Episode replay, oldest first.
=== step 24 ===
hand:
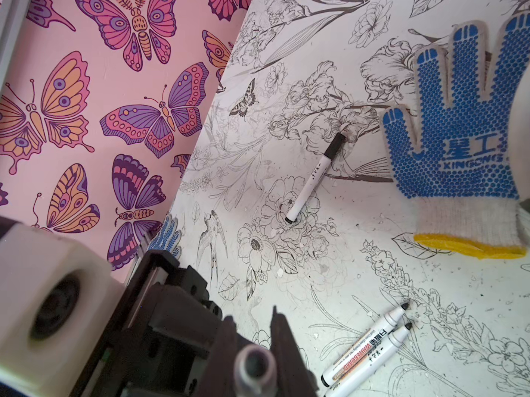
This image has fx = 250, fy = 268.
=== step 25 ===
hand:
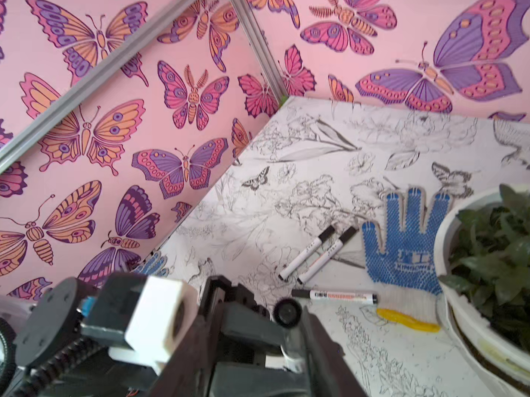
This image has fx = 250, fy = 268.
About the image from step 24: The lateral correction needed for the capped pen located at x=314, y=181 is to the right.
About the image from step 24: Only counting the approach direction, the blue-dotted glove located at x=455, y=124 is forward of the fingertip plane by 18.8 centimetres.
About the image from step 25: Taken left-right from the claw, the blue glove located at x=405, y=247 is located 24.9 centimetres right.
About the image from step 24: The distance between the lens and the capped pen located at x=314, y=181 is 35.2 centimetres.
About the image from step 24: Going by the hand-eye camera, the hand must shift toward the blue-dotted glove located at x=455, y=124 up.
